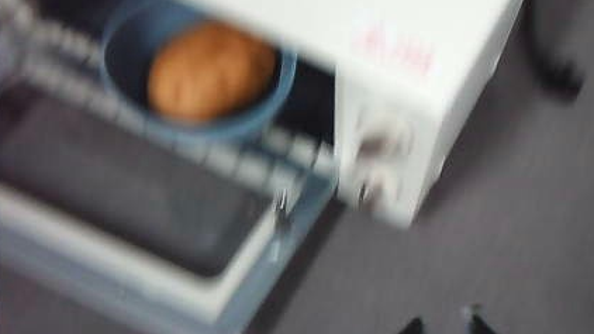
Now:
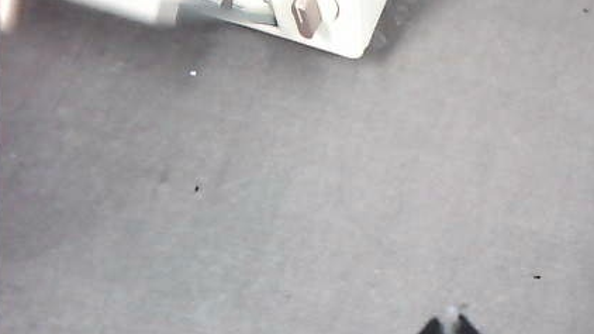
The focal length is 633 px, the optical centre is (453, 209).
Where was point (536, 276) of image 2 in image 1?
out of view
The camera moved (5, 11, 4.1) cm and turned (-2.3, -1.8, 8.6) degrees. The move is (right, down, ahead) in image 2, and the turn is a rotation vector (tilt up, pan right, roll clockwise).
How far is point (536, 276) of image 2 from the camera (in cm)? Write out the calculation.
In image 1: out of view, so can't triangulate
Depth ≈ 45.3 cm
